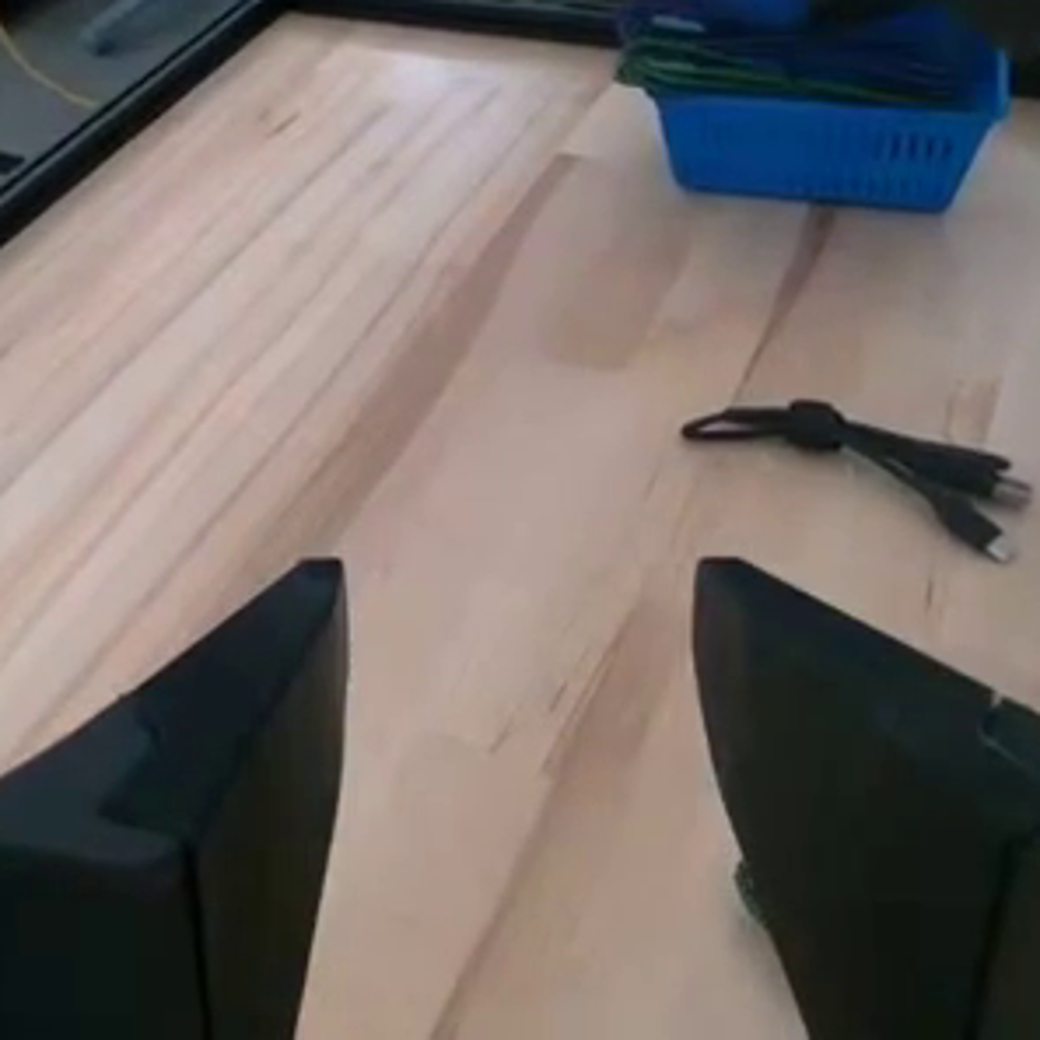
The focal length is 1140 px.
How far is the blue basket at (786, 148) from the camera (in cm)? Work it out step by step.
Actual span ≈ 13.8 cm
Opposite edges: (673, 171), (992, 126)
Span in the image = √((992 − 673)² + (171 − 126)²) = 322 px
Depth = focal length × actual span ÷ span in the image = 1140 × 13.8 ÷ 322 = 48.9 cm
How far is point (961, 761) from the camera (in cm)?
6.6
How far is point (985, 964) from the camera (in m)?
0.062
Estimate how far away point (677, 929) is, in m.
0.305
